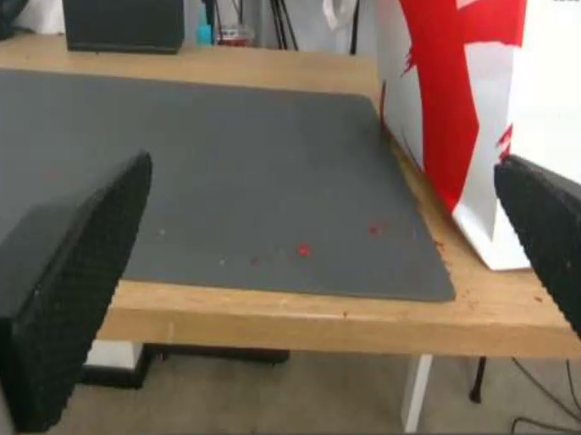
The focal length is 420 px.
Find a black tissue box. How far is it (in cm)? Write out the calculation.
Location: (110, 15)
Edge pixels: (63, 12), (183, 16)
Size in pixels = √((183 − 63)² + (16 − 12)²) = 120 px
Real size ≈ 21.2 cm
Depth = focal length × real size / size in pixels = 420 × 21.2 / 120 = 74.2 cm
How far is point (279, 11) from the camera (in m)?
2.730
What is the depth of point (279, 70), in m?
0.760
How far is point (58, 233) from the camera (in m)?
0.081
